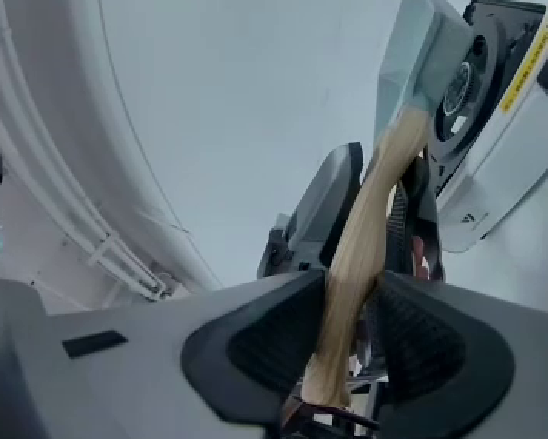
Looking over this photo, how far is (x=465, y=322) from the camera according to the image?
2.28 inches

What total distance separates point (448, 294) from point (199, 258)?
2698 mm

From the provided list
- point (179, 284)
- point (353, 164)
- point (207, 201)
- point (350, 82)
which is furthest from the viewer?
point (179, 284)

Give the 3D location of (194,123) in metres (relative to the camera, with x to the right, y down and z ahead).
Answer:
(-0.357, -0.389, 0.971)

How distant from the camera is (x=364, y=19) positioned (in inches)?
15.15

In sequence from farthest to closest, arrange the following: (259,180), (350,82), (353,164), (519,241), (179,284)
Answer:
1. (179,284)
2. (259,180)
3. (350,82)
4. (519,241)
5. (353,164)

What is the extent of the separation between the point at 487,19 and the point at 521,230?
0.231 metres

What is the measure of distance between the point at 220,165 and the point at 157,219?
142.0 centimetres

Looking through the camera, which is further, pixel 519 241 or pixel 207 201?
pixel 207 201

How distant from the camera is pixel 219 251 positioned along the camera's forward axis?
7.022 feet

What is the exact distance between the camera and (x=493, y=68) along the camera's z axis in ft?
0.355

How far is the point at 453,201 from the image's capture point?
0.536 feet

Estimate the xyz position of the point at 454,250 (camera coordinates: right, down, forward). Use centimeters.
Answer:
(19.7, 4.6, 21.4)

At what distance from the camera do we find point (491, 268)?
0.180 m

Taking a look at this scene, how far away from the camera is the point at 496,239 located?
0.180 metres

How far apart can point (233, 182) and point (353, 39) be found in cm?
87.9

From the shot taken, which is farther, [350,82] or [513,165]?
[350,82]

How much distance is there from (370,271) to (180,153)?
126.5 centimetres

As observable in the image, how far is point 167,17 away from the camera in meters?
0.625

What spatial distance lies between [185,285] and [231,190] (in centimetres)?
336.4

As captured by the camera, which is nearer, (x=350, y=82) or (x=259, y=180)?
(x=350, y=82)

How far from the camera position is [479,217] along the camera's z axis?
16.2 cm

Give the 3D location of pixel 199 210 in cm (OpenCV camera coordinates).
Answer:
(-50.3, -5.2, 163.7)
